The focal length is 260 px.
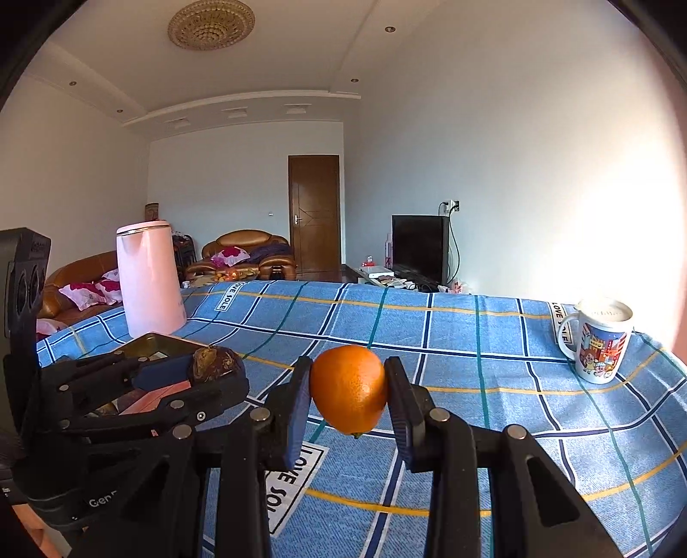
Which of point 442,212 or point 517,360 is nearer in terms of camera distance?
point 517,360

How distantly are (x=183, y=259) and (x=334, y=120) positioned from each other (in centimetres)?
339.4

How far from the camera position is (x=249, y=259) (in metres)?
3.424

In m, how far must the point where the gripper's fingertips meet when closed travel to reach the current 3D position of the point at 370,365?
0.028

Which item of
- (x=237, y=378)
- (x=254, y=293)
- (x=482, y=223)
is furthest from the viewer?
(x=482, y=223)

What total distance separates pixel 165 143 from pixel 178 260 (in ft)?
7.256

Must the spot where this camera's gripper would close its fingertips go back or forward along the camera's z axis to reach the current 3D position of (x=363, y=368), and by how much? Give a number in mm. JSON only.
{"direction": "back", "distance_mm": 27}

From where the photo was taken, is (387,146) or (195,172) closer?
(387,146)

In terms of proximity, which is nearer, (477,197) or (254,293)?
(254,293)

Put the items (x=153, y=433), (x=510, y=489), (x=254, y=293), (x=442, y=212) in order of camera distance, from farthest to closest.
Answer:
1. (x=442, y=212)
2. (x=254, y=293)
3. (x=153, y=433)
4. (x=510, y=489)

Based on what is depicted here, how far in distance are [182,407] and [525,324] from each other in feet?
1.389

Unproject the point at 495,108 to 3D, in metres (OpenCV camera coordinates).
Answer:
(0.825, -1.040, 1.015)

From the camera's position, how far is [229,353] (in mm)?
145

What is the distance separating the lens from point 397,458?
0.183 metres

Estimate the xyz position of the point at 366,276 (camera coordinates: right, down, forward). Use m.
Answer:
(0.174, -0.170, 2.286)

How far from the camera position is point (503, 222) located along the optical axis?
1.205 m

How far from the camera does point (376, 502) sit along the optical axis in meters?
0.144

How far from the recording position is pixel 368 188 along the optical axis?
126.39 inches

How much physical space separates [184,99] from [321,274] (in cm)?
364.8

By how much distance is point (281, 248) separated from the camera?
3609mm

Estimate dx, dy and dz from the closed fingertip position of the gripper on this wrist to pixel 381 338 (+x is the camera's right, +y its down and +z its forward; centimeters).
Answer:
(4.8, 2.5, 24.8)

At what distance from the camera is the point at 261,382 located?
0.952 feet

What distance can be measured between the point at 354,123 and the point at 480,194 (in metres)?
3.024

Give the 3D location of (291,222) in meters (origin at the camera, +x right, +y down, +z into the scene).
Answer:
(-0.939, -1.232, 4.290)

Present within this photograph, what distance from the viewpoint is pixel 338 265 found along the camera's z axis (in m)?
4.698

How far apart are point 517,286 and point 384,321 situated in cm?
112.4

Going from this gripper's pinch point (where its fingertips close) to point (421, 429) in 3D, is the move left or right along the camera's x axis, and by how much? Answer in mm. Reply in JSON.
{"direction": "right", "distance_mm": 22}
